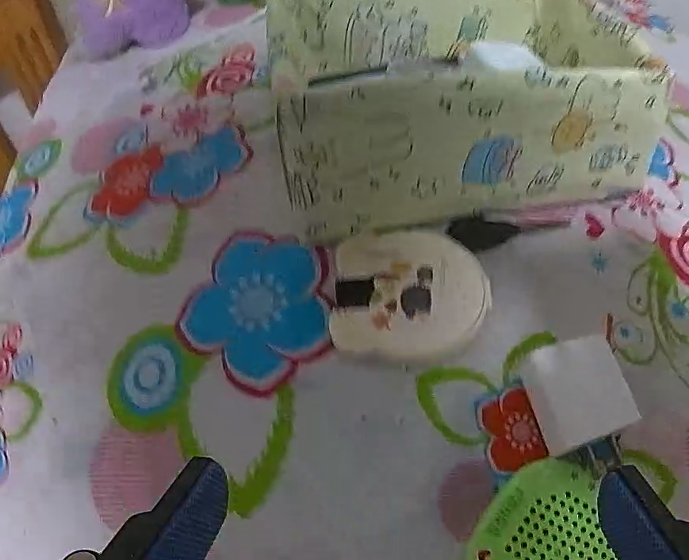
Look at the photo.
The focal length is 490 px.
1. In the actual world, the spot at pixel (x=454, y=29) is how far from the spot at pixel (x=470, y=351)?
(1) 44.1 cm (2) 22.7 cm (3) 85.3 cm
(2)
2. In the actual world, the spot at pixel (x=454, y=408) is how far from the spot at pixel (x=667, y=56)?
(1) 43.2 cm (2) 78.6 cm (3) 142.9 cm
(1)
3. In the actual world, the spot at pixel (x=234, y=407) is how far from the spot at pixel (x=191, y=117)?
(1) 43.1 cm (2) 81.0 cm (3) 22.9 cm (4) 152.2 cm
(3)
4. What distance separates the spot at pixel (x=191, y=117) from the camera?
(1) 79.5 cm (2) 22.3 cm (3) 34.1 cm (4) 52.1 cm
(3)
5. How far from the camera would you say the spot at pixel (x=89, y=327) is?
(1) 24.7 cm (2) 12.0 cm (3) 103.9 cm (4) 50.6 cm
(1)
6. Camera-to-spot at pixel (x=667, y=56) range?
(1) 37.6 cm (2) 81.8 cm (3) 386.5 cm (4) 177.8 cm
(1)
7. Depth estimate for the spot at pixel (x=454, y=408), please.
(1) 41.3 cm (2) 10.2 cm (3) 20.6 cm
(3)
